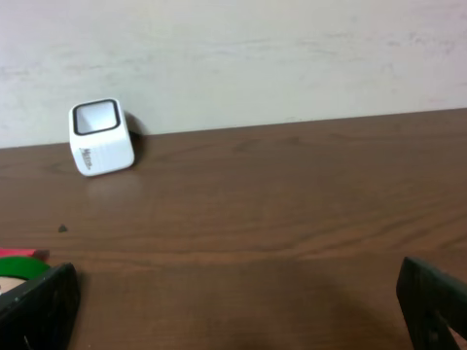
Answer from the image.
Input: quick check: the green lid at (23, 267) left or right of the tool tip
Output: Left.
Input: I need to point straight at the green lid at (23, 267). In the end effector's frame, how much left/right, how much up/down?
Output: You'd move 17 cm left and 10 cm down.
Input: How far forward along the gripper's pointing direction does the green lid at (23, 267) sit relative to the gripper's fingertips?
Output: The green lid at (23, 267): 12 cm.
